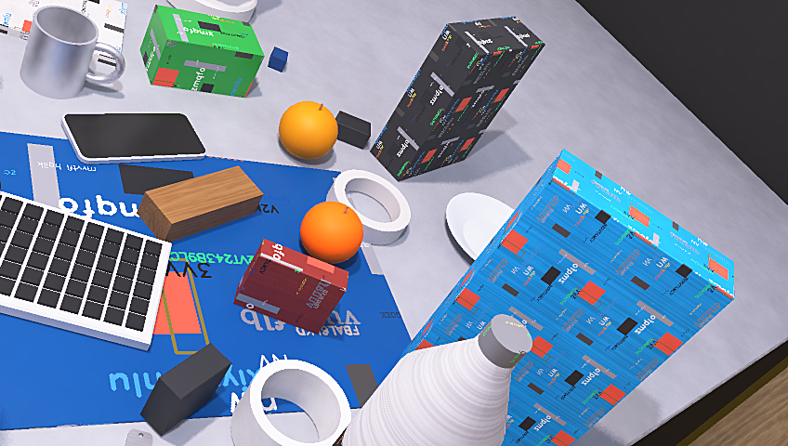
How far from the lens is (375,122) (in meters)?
1.222

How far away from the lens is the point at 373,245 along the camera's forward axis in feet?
3.369

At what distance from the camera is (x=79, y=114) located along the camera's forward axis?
93.0cm

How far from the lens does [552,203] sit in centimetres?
70.8

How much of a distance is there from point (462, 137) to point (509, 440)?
46.9cm

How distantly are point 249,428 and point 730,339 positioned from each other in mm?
823

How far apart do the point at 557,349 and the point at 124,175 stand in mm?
486

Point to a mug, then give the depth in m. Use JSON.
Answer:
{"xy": [63, 59], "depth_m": 0.912}

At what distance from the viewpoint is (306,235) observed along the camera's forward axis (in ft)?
3.052

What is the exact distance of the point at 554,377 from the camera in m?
0.800

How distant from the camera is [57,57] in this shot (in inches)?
35.74

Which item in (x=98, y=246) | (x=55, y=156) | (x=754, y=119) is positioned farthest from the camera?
(x=754, y=119)

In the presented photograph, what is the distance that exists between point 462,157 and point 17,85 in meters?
0.603

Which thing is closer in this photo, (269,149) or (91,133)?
(91,133)

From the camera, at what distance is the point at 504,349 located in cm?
51.7

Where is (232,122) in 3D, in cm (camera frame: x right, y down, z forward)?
(-20.2, -12.6, 106.6)

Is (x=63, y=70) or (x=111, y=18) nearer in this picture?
(x=63, y=70)

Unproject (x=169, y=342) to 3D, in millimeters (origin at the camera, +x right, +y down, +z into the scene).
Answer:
(-208, 110, 789)
